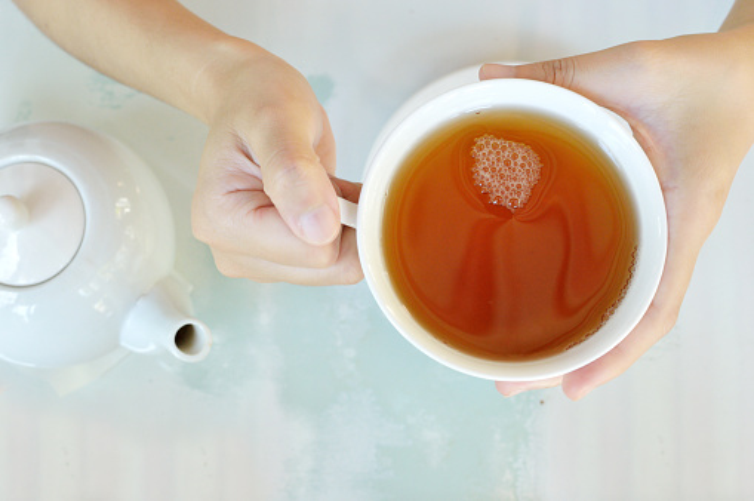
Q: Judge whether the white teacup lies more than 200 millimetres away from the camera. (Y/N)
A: Y
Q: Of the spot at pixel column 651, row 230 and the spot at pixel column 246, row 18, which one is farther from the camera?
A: The spot at pixel column 246, row 18
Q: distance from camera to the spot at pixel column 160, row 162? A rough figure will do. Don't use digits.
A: Four hundred sixty-three millimetres
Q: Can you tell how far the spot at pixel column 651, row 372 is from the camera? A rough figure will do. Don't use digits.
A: Four hundred forty-seven millimetres
